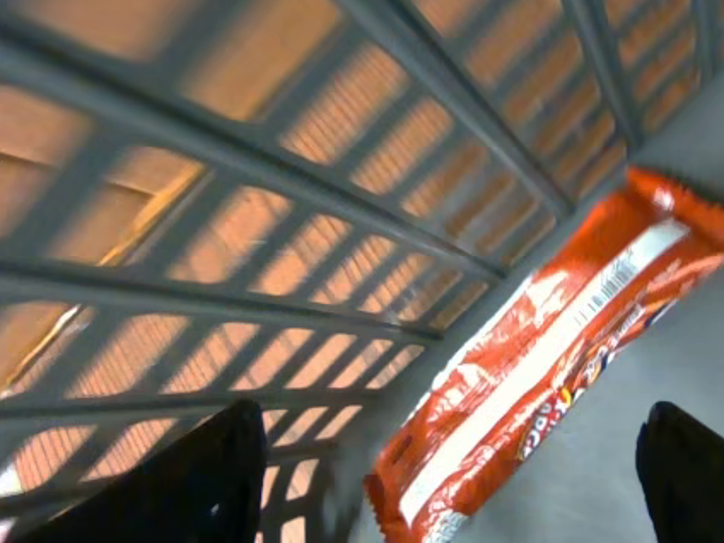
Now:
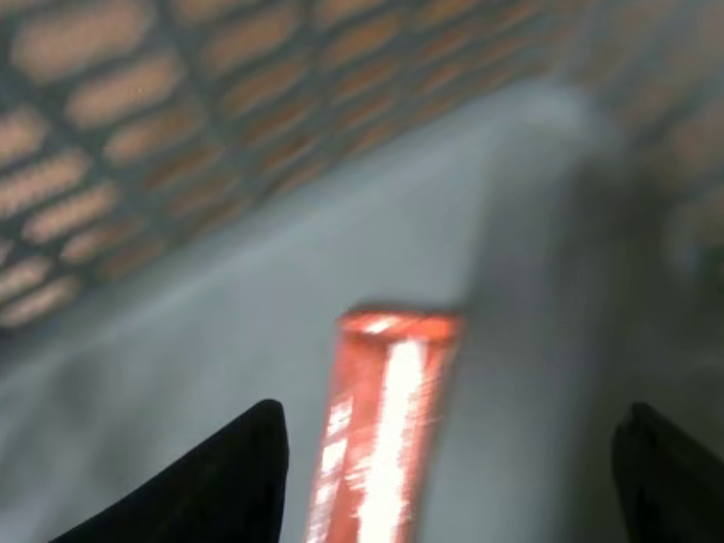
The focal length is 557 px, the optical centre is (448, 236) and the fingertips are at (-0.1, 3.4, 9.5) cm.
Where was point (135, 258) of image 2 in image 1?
[461, 304]
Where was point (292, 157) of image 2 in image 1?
[590, 154]
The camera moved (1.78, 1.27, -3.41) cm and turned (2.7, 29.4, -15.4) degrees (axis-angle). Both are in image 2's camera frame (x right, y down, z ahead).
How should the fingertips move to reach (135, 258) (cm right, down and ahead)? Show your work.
In image 1: (461, 304)
Lens distortion: small
Corrected for the turn = (461, 304) rotated by (-2.7, -29.4, 15.4) degrees = (127, 301)
Shift in y = 301 - 258 = 43 px
Pixels from centre = 301 - 236 = 65 px
Depth = (focal length * move down - pixels from centre * move ahead) / shift = (557 * 1.27 - 65 * (-3.41)) / 43 = (707.39 - (-221.65)) / 43 = 929.04 / 43 = 21.6 cm
Right of the camera ~ -12.3 cm
Down from the camera ~ 0.9 cm
Offset = (right, down, depth) - fingertips = (-12.3, 0.9, 21.6) - (-0.1, 3.4, 9.5) = (-12.2, -2.5, 12.1) cm
Between the fingers? no
